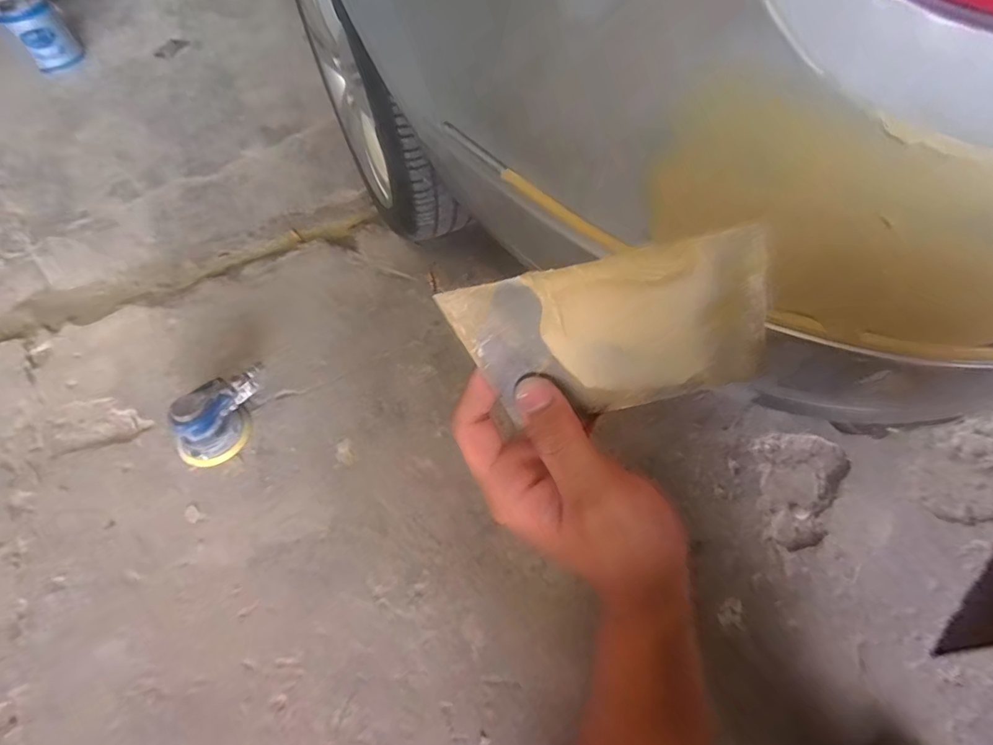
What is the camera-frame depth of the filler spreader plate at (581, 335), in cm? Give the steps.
Edge pixels: (449, 325), (768, 253)
Physical size parallel to the image plane: about 15.1 cm
Size in the image = sqrt((768 - 449)^2 + (325 - 253)^2) = 327 px
Focal length: about 480 px
Distance from the camera = focal length * physical size / size in the image = 480 * 15.1 / 327 = 22.2 cm
